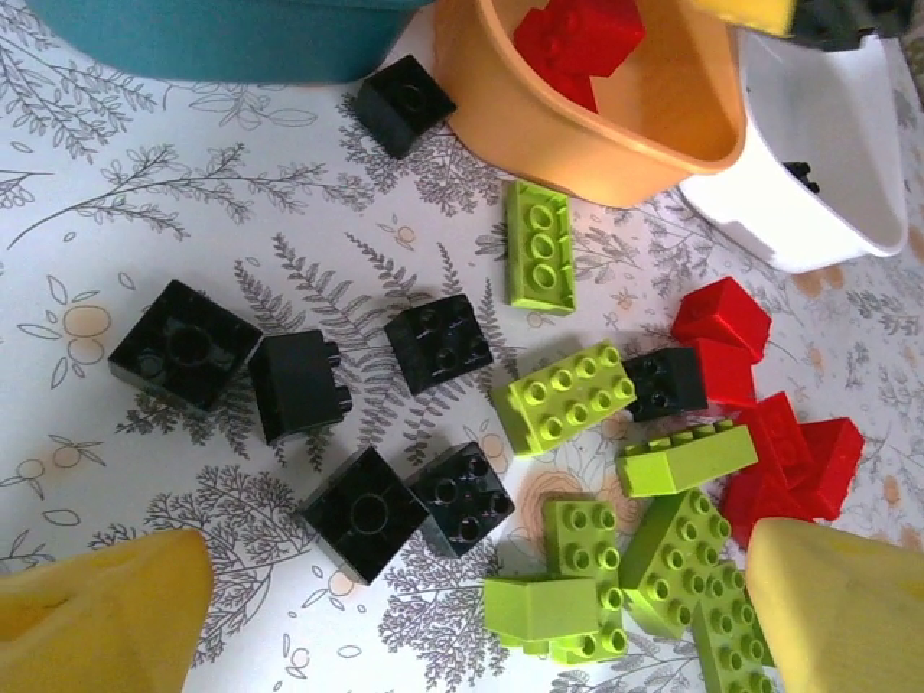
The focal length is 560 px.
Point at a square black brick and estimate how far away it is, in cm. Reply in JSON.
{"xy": [399, 104], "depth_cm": 23.8}
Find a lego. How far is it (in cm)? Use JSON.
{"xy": [188, 345], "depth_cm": 17.2}
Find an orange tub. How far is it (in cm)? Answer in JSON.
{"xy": [669, 123], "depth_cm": 32.9}
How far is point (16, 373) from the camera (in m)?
0.168
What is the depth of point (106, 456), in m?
0.173
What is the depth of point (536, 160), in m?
0.269
